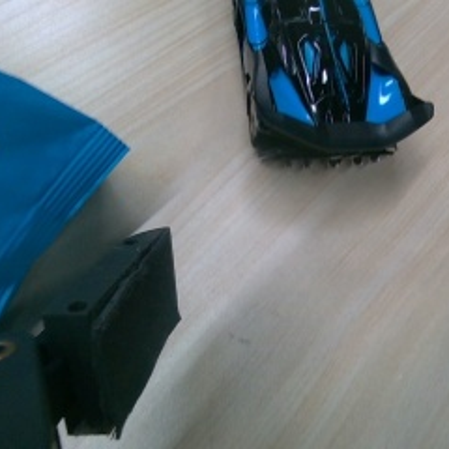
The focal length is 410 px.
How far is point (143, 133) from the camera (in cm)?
17.3
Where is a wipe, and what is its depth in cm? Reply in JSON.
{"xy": [4, 158], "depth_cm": 10.9}
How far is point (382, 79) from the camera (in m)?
0.166
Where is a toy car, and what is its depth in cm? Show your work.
Pixel: (333, 107)
Edges: (246, 84), (399, 74)
Size in pixels = sqrt((399 - 246)^2 + (84 - 74)^2) = 153 px
Physical size: about 6.3 cm
Depth = focal length * physical size / size in pixels = 410 * 6.3 / 153 = 16.9 cm
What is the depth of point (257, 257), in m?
0.155
